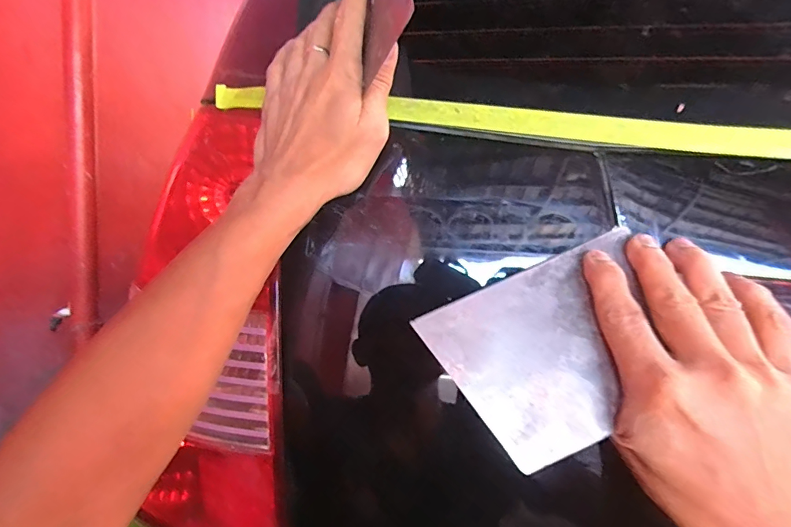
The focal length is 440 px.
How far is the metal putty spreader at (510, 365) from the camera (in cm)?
25.5
